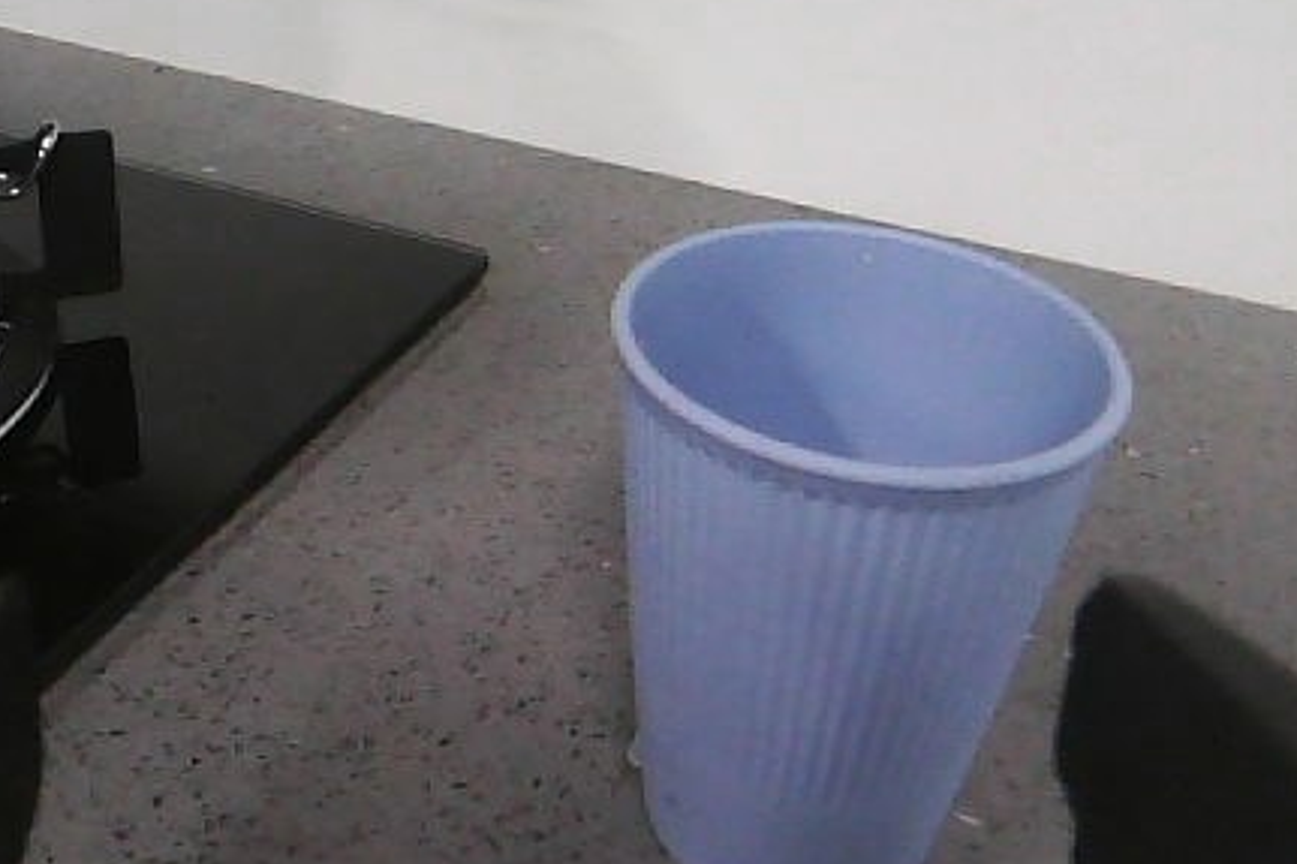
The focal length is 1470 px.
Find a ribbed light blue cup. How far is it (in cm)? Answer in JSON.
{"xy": [874, 419], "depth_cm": 28.6}
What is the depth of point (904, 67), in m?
0.517
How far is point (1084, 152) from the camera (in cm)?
50.7
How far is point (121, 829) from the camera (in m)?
0.279
